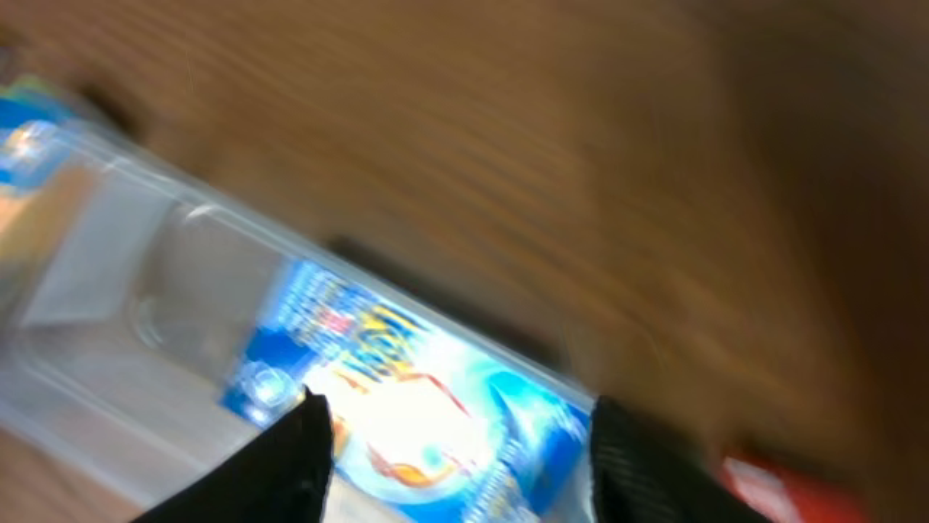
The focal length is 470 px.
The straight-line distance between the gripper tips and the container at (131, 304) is 30.5 cm.
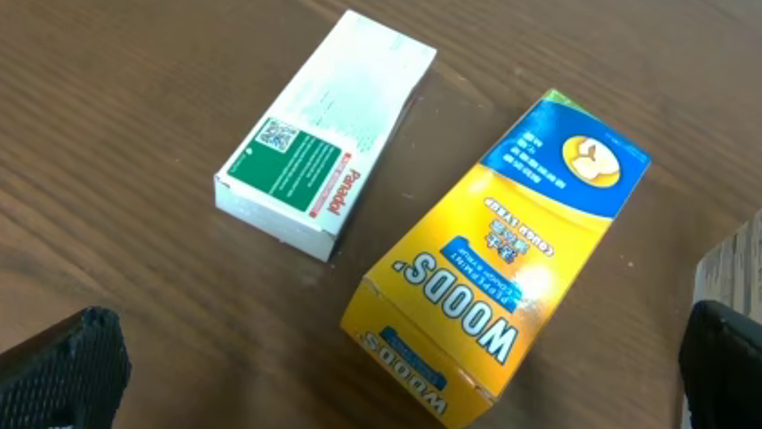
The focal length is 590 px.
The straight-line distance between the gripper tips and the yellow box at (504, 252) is 12.4 cm.
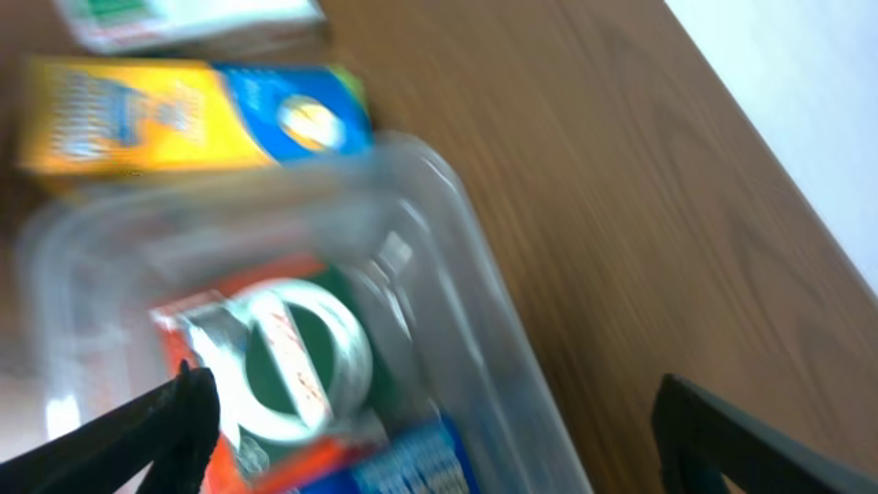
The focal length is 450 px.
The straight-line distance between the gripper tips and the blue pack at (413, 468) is 11.2 cm.
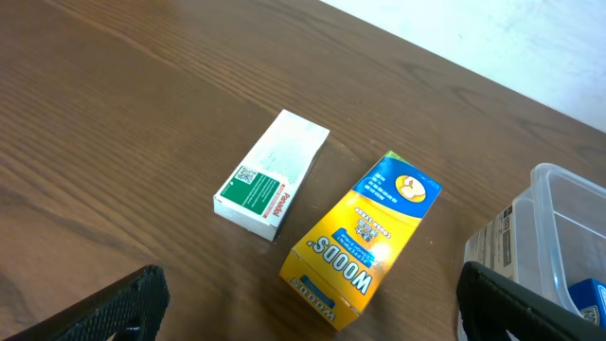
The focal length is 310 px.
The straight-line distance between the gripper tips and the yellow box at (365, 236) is 12.4 cm.
